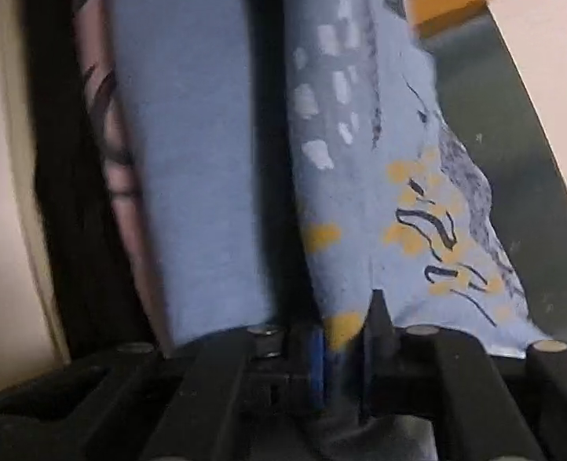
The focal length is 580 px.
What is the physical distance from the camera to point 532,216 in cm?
62.6

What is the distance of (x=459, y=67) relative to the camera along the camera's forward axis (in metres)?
0.655

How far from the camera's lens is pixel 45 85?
0.503ft

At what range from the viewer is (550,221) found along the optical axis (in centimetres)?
61.5

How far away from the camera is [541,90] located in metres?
0.449

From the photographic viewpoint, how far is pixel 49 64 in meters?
0.154

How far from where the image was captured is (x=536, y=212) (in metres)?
0.623

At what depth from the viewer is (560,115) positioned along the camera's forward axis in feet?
1.450

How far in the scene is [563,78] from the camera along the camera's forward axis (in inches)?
17.35

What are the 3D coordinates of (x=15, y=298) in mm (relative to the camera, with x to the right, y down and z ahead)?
(-67, 18, 137)
